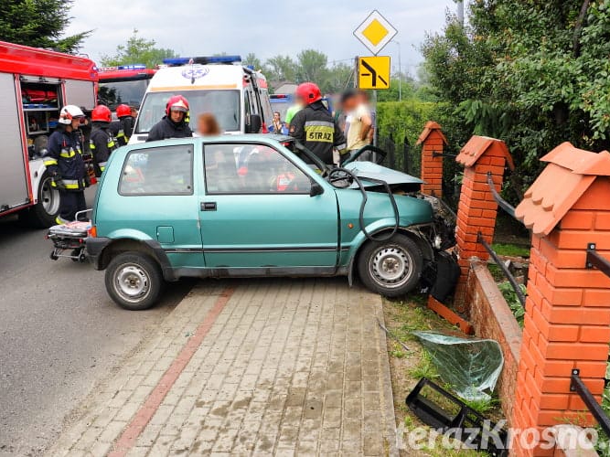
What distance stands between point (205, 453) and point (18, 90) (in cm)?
808

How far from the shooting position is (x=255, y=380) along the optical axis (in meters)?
4.20

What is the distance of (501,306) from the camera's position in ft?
14.0

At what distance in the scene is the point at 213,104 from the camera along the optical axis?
966 centimetres

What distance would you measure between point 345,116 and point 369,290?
5.57 meters

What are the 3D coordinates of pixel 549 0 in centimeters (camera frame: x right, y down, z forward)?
(257, -241, 602)

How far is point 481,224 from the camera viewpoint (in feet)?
17.8

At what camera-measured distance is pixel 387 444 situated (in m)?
3.34

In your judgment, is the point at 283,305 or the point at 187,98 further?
the point at 187,98

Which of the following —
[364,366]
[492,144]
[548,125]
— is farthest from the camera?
[548,125]

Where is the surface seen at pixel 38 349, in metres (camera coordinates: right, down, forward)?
(-2.43, 1.11, 5.17)

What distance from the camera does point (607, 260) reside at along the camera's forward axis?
236cm

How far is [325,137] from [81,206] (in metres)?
4.13

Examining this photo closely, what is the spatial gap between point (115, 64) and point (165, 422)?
119 feet

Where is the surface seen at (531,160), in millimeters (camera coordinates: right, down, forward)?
(2667, -802, 6720)

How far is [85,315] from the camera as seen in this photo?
19.6ft

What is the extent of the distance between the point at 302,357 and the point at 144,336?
1.74 m

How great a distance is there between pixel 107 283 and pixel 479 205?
3.85 meters

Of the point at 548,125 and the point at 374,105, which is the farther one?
the point at 374,105

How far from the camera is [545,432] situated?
8.74 feet

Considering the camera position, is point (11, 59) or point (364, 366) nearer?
point (364, 366)

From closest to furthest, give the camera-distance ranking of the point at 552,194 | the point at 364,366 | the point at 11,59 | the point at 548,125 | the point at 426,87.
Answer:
the point at 552,194
the point at 364,366
the point at 548,125
the point at 11,59
the point at 426,87

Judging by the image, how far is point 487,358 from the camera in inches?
157
